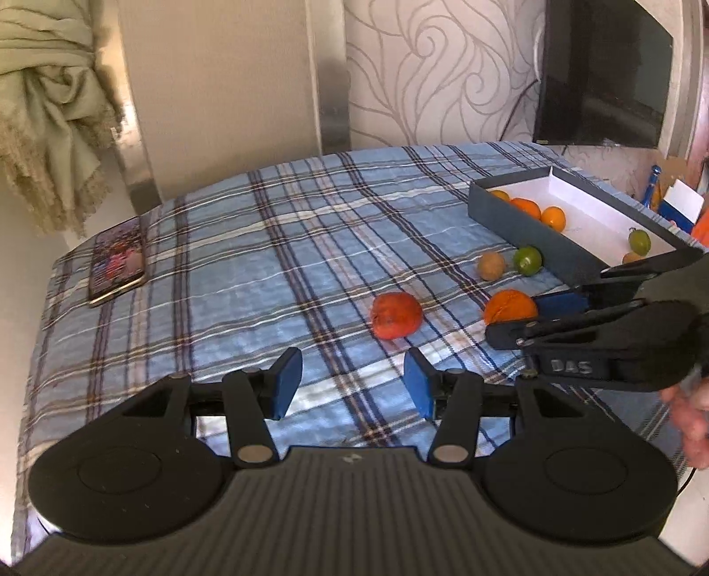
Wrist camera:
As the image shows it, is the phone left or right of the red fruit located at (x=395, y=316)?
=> left
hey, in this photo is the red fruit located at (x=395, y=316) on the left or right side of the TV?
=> left
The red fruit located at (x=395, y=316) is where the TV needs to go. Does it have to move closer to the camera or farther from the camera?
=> closer
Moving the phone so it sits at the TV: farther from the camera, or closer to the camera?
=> farther
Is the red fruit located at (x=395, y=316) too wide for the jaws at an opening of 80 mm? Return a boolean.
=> false
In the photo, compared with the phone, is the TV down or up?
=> up
